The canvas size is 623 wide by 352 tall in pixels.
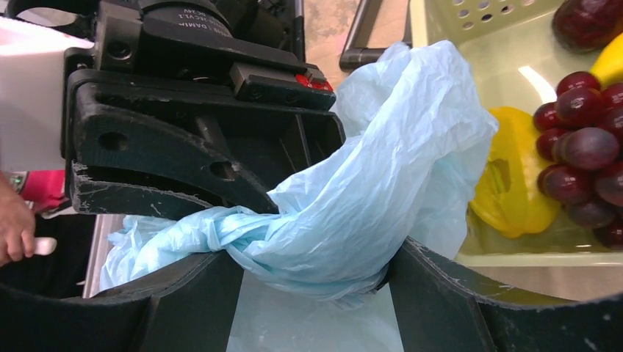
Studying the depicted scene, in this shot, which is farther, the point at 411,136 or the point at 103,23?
the point at 411,136

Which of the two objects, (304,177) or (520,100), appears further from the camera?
(520,100)

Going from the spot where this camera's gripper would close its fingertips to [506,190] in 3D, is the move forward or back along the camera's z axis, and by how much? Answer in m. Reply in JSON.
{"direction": "forward", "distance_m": 0.055}

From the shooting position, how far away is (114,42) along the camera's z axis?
0.089 metres

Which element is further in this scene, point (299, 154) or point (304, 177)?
point (299, 154)

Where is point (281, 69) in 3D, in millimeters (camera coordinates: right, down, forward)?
(-15, -47, 134)

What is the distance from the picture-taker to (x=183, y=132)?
0.097m

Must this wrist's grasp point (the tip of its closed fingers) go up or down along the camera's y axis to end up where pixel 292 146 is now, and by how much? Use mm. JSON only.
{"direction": "up", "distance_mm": 41}

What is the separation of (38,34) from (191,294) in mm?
85

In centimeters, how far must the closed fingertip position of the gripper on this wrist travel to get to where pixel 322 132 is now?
4.9

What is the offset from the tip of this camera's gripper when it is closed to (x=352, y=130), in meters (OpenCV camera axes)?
(0.020, -0.052, 0.015)

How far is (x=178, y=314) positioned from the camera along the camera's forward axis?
7.6 cm

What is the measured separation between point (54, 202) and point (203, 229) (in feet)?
3.110

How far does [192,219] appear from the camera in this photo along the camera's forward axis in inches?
4.45

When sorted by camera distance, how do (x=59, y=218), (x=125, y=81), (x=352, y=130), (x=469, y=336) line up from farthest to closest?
(x=59, y=218)
(x=352, y=130)
(x=125, y=81)
(x=469, y=336)

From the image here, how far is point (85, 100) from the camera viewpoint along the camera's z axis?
8.3 centimetres

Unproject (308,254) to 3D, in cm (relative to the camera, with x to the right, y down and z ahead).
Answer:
(-0.3, 2.4, 10.5)

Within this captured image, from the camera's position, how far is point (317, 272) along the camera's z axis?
109 mm

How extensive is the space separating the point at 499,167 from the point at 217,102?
0.184 meters

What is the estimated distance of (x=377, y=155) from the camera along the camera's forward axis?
10.5cm

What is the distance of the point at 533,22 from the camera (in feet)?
0.846

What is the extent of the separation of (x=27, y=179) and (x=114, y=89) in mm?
977

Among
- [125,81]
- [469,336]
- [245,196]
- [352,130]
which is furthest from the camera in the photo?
[352,130]

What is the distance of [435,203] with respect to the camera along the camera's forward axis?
0.134m

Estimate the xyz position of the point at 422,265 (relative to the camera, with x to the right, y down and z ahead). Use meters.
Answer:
(0.031, 0.025, 0.095)

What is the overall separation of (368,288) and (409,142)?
58 millimetres

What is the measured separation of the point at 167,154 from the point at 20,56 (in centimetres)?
4.5
